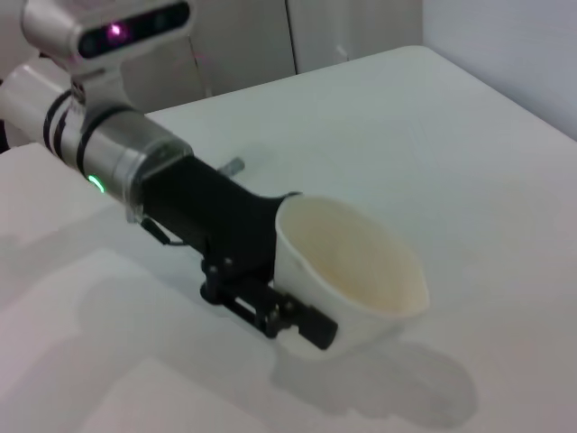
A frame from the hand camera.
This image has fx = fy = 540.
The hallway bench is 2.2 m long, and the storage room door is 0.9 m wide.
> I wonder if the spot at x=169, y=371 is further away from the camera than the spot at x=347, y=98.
No
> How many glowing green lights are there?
There is one glowing green light.
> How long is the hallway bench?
2.2 m
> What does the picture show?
A silver and black robot arm with a gripper is at a whitish, tilted cup-like container over a white surface.
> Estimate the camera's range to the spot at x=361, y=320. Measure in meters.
About 0.292m
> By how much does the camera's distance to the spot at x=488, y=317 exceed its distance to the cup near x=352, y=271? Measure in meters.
About 0.082m
